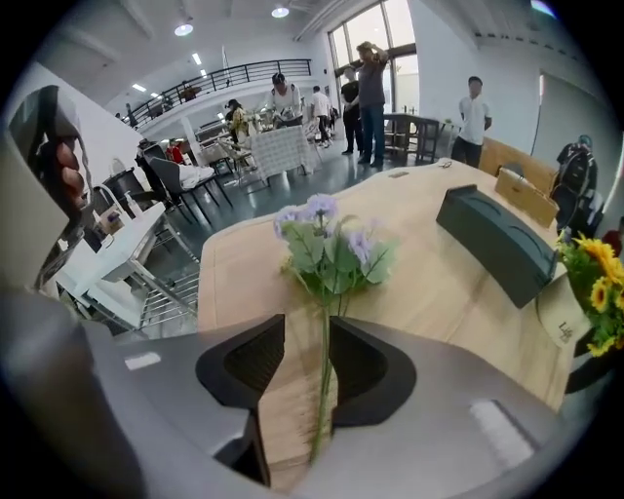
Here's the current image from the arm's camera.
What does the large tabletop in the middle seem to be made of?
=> It seems to be made of light-coloured wood.
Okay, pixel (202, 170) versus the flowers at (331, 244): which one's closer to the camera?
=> the flowers at (331, 244)
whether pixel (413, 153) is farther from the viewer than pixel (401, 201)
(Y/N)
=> Y
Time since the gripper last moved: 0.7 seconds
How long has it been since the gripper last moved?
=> It has been 0.7 seconds since the gripper last moved.
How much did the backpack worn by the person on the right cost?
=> I can't tell its price from the photo.
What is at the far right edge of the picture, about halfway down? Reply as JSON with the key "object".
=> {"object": "yellow flowers"}
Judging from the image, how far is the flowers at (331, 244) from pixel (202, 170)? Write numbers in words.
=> one hundred sixty-six centimetres
